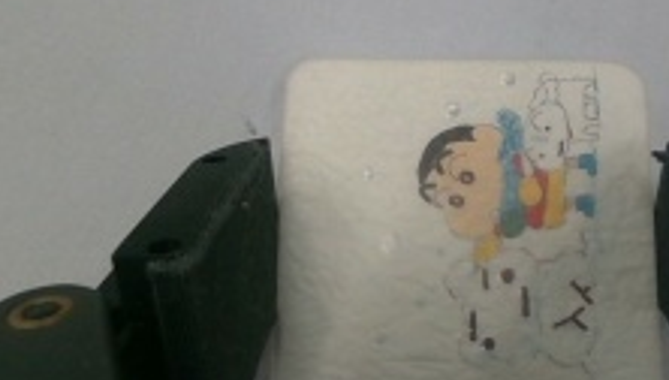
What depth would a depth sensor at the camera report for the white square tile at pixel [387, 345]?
0.086 m
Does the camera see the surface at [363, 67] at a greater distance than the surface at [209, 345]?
Yes
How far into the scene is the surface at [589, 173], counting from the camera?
0.088 m
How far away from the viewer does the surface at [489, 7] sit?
0.111 m
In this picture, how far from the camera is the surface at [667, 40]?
0.106 m
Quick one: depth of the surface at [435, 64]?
0.096 m
